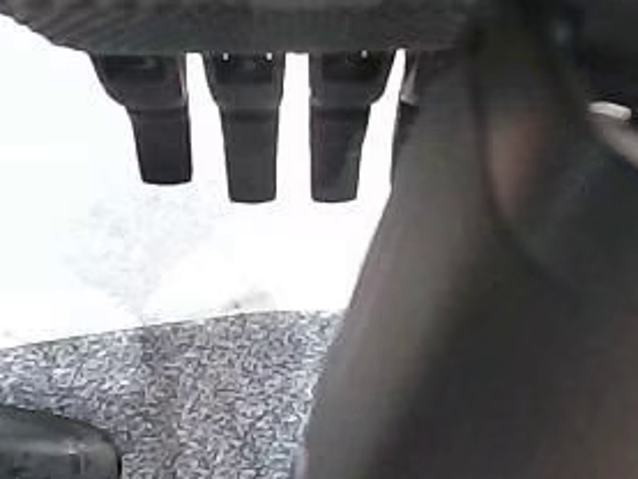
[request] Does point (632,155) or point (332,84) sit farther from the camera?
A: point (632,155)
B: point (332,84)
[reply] B: point (332,84)
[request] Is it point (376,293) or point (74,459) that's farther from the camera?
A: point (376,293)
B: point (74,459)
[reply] B: point (74,459)
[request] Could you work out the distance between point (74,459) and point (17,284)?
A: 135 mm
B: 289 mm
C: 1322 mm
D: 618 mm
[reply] A: 135 mm
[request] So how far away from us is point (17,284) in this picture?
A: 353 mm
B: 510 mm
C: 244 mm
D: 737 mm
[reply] B: 510 mm
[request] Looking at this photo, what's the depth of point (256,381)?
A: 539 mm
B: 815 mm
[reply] A: 539 mm
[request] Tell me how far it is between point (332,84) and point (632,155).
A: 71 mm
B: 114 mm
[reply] B: 114 mm
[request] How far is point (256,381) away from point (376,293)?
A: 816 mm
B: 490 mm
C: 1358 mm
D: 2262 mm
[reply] B: 490 mm
